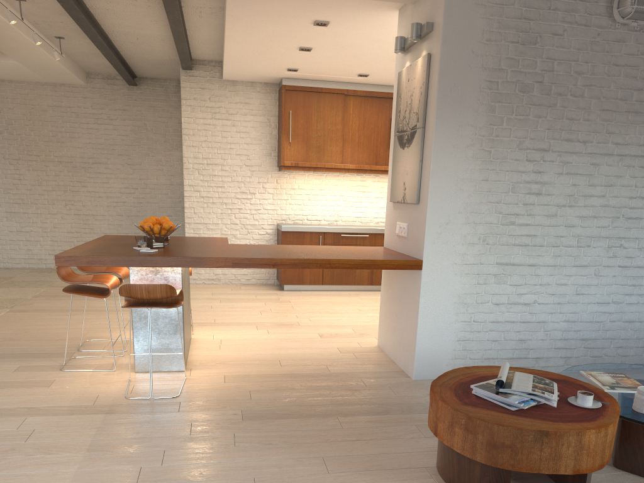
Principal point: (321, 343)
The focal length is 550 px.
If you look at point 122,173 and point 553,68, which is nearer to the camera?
point 553,68

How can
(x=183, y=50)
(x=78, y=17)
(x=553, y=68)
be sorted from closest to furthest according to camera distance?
(x=553, y=68) < (x=78, y=17) < (x=183, y=50)

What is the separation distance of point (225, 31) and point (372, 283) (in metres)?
3.86

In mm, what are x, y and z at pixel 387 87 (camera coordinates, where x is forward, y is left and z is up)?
(7475, -887, 3490)

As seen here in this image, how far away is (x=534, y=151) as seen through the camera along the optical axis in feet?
12.9

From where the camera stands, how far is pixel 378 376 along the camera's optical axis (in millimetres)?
4274

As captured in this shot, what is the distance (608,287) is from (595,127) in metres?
1.21

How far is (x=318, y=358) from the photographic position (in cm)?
469

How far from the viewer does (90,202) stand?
900 cm

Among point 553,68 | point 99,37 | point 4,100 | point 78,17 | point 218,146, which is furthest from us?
point 4,100

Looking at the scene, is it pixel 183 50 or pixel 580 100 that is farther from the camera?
pixel 183 50

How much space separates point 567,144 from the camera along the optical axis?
395 centimetres

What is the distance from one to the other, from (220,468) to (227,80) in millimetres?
6368

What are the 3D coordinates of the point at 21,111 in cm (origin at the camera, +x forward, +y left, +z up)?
(848, 465, 360)

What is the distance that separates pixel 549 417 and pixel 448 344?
1.83 m

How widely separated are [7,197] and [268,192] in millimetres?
4322

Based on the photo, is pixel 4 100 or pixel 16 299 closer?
pixel 16 299

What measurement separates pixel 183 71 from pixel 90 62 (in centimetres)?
152

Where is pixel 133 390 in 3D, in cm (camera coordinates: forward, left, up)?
(380, 131, -32)

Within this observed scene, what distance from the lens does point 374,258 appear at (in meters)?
4.00

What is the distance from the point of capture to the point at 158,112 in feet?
29.0

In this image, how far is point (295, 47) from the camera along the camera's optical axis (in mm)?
5686

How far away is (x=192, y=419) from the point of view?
335 cm
